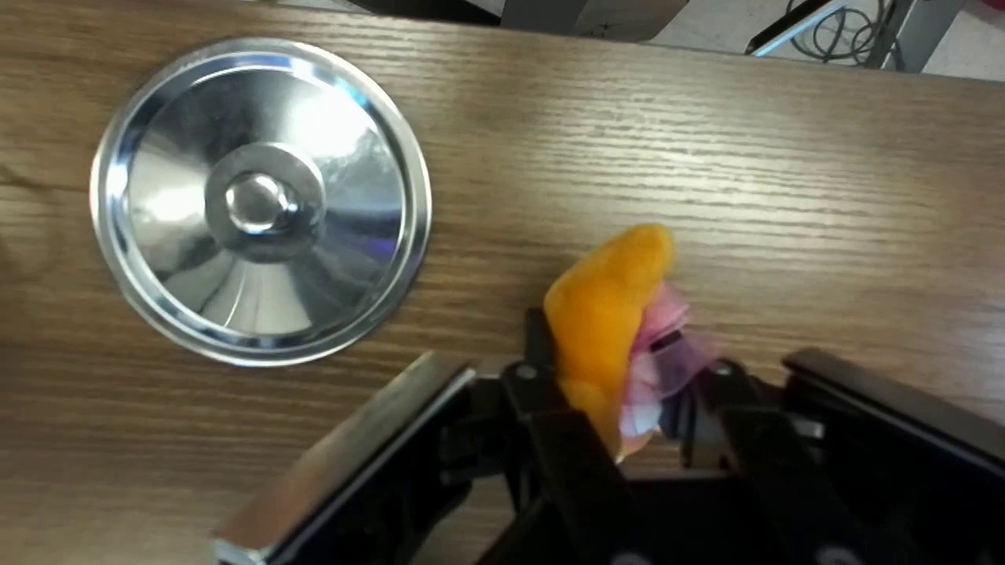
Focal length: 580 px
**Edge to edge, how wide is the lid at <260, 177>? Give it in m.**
0.10

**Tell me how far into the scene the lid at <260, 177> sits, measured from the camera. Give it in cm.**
18

